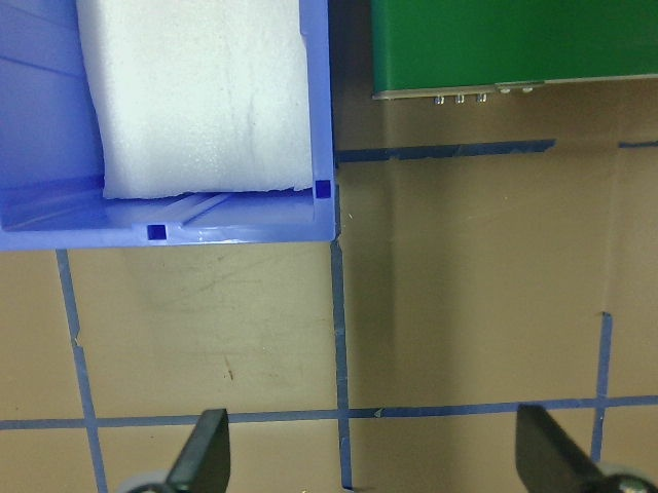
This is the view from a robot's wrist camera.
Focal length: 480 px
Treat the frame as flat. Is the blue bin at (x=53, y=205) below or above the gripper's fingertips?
above
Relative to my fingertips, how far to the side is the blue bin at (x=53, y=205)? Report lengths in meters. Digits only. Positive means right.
-0.199
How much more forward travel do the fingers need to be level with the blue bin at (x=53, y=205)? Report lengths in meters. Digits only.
0.165
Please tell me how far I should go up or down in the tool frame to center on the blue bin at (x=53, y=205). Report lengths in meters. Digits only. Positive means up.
0.068
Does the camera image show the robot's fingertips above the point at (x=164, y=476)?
yes
